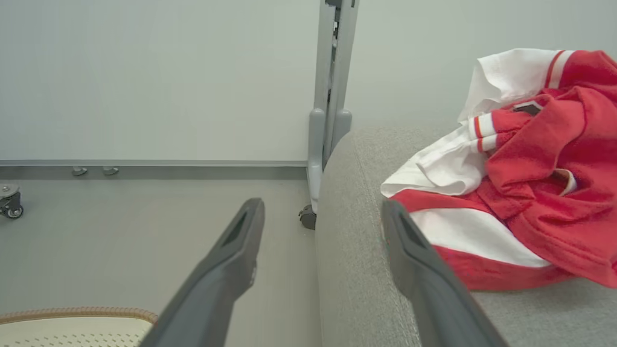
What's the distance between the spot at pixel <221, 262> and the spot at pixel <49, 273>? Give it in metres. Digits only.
0.741
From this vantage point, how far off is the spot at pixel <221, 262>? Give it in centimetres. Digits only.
8.0
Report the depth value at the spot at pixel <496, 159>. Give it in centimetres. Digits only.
21.3
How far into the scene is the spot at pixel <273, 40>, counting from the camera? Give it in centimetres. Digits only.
65.0
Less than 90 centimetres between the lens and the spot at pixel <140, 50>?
yes
